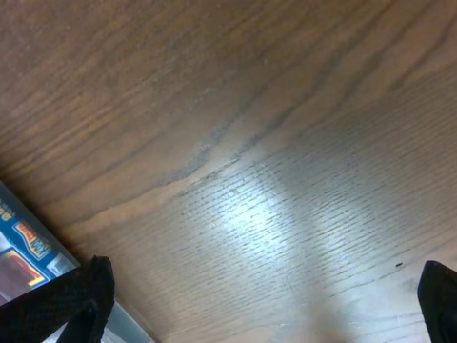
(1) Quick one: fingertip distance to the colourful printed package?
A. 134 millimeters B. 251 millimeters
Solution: B. 251 millimeters
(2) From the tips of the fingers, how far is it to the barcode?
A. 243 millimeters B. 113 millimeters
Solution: A. 243 millimeters
